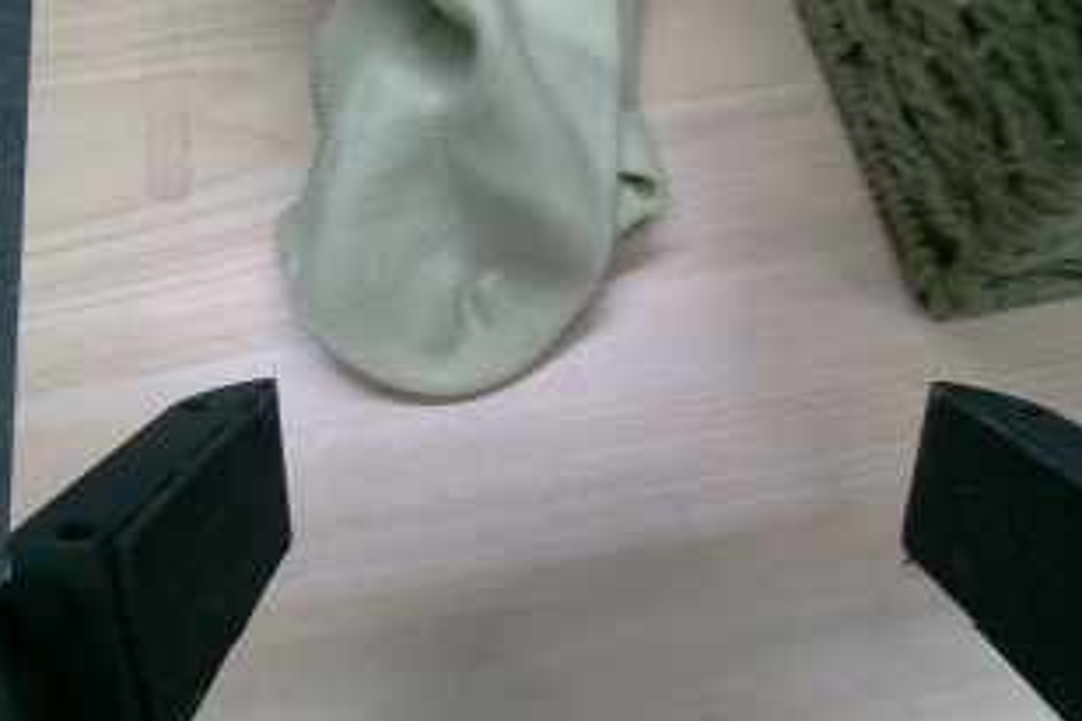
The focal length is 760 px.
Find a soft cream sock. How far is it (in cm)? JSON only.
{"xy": [488, 173], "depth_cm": 13.7}
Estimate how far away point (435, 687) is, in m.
0.132
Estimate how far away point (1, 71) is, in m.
0.992
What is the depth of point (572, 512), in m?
0.140
